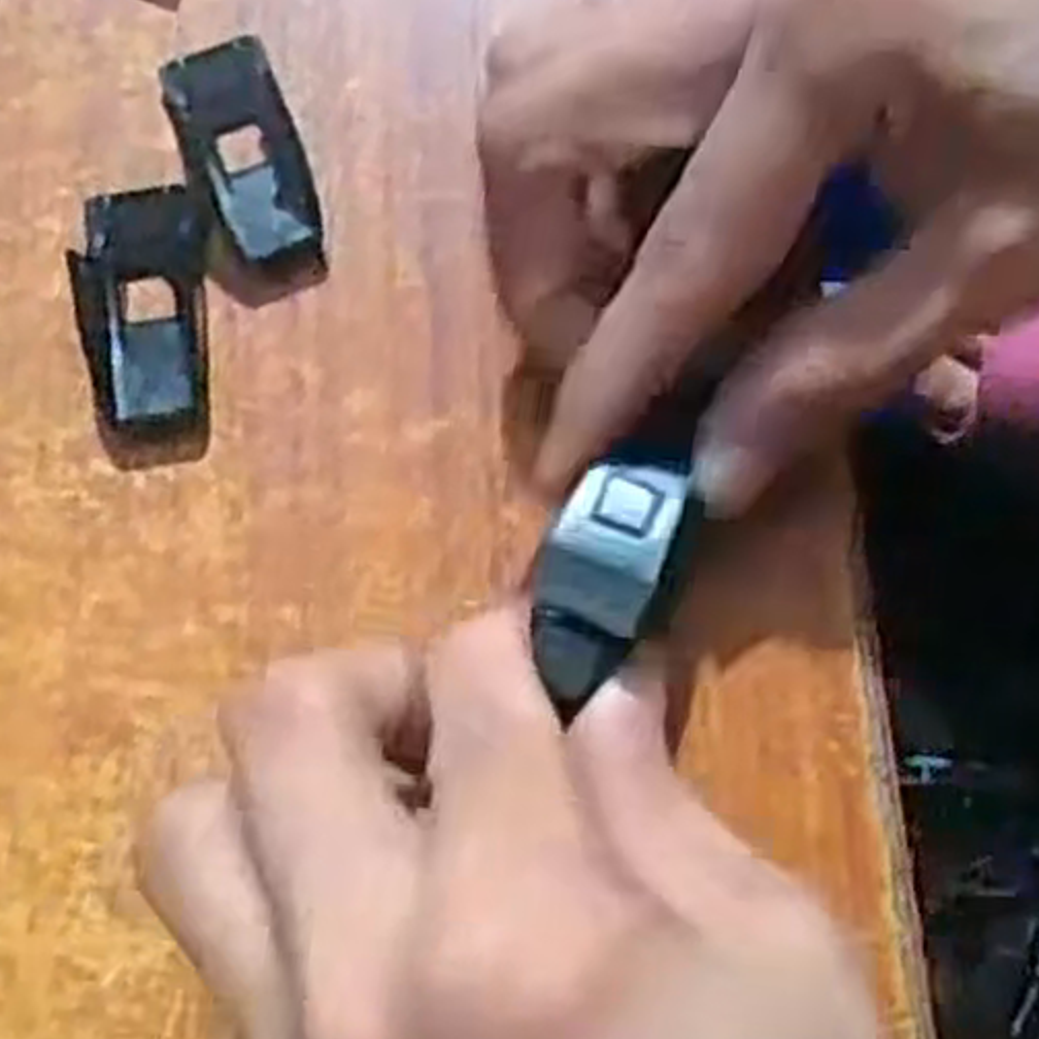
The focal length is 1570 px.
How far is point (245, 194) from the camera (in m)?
0.264
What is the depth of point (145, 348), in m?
0.254
